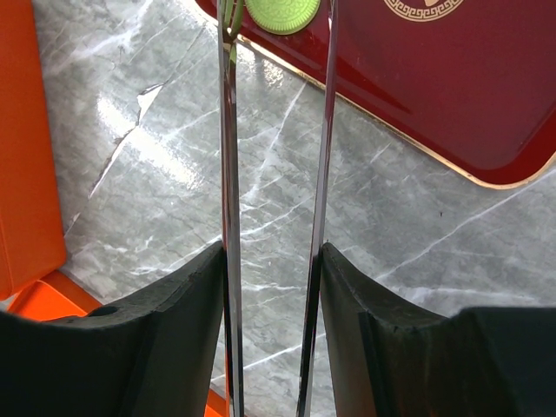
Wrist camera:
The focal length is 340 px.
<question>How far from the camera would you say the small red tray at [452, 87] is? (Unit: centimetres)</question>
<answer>About 20 cm</answer>
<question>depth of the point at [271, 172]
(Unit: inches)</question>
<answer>About 9 in</answer>
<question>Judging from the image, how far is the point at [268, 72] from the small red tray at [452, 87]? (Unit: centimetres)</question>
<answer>About 11 cm</answer>
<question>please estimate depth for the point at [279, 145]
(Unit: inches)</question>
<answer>About 9 in</answer>
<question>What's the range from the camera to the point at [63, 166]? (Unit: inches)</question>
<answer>About 10 in</answer>
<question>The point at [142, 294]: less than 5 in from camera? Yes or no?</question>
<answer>Yes</answer>
